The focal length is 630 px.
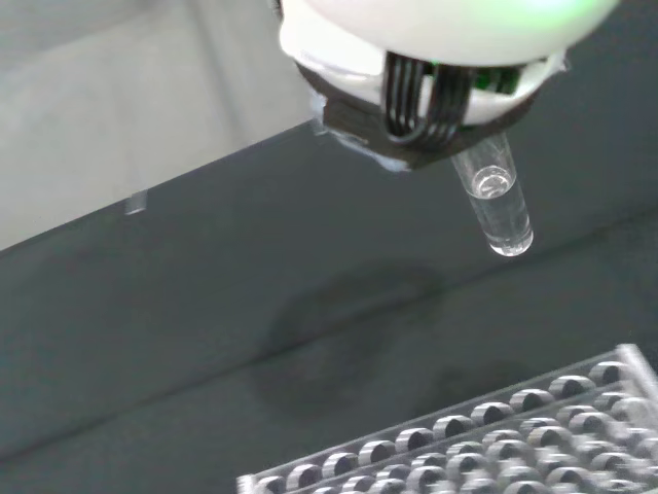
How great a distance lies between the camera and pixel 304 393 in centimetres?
51.0

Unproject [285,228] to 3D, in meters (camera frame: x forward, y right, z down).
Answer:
(0.657, -0.049, -0.020)

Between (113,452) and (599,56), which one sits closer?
(113,452)

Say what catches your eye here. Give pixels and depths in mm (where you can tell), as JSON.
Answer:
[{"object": "tube", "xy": [498, 210]}, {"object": "rack", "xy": [494, 442], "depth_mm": 389}]

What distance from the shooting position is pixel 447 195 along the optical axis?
60.6cm

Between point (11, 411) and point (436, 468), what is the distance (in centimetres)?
44.3

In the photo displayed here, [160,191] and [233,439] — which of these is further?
[160,191]

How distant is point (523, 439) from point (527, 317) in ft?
0.396

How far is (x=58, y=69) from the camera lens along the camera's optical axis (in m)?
1.537

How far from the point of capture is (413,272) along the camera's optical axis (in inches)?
21.88

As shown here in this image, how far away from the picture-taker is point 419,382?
1.574 ft

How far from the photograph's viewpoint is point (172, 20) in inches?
58.77

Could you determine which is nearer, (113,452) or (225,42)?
(113,452)

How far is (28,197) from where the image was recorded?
5.019ft

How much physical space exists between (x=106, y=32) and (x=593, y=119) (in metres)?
1.273

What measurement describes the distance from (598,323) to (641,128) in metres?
0.219

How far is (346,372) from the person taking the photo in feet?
1.670

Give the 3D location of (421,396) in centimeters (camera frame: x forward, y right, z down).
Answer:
(47.1, 6.7, 11.2)
